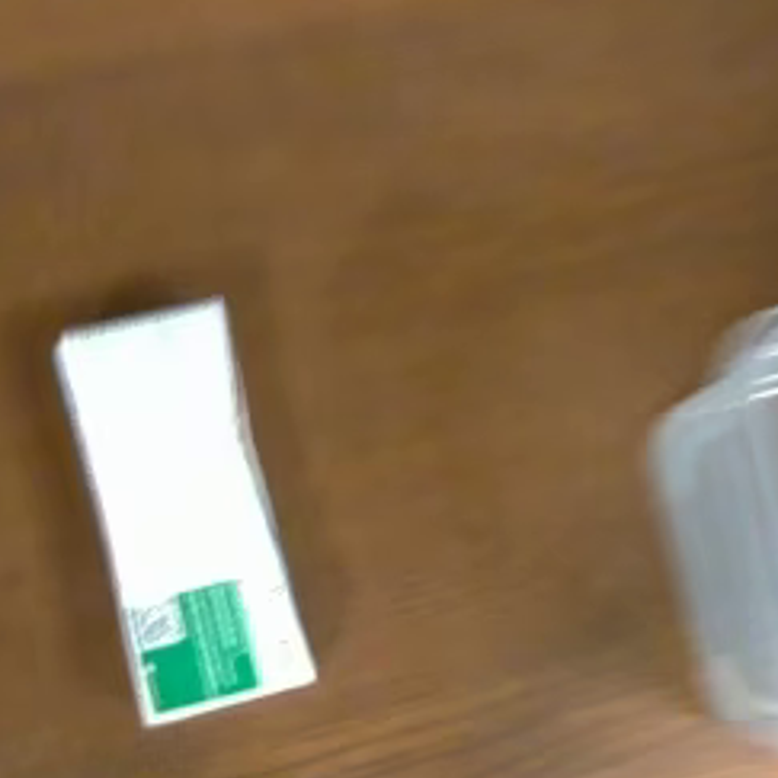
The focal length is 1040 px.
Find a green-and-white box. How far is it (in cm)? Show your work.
Position in the image: (152, 376)
Edges: (135, 318), (230, 703)
Apparent size = √((230 − 135)² + (703 − 318)²) = 397 px
Actual size ≈ 12.0 cm
Depth = focal length × actual size ÷ apparent size = 1040 × 12.0 ÷ 397 = 31.4 cm
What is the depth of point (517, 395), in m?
0.35
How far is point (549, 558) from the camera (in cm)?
34.5
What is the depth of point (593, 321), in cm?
35.4
